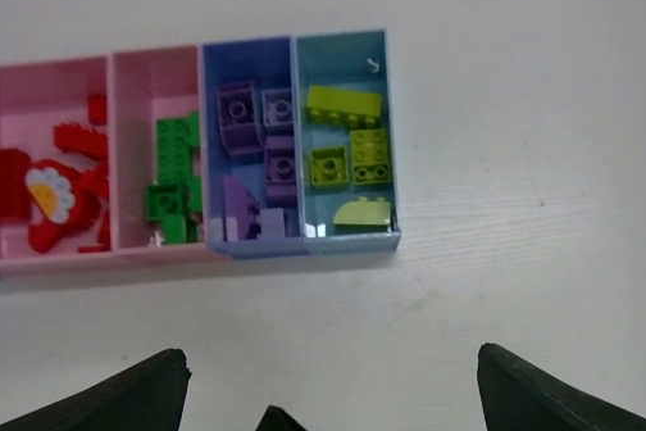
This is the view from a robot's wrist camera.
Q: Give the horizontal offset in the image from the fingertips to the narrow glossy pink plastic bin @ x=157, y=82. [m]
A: 0.164m left.
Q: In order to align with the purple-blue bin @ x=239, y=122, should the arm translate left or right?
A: Left.
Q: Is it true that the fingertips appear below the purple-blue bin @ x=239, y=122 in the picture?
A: Yes.
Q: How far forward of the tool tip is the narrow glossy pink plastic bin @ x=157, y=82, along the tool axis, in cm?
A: Approximately 35.2cm.
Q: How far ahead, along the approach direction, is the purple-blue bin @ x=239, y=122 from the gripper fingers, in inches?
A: Approximately 12.1in.
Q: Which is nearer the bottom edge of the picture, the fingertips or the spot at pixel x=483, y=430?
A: The spot at pixel x=483, y=430.
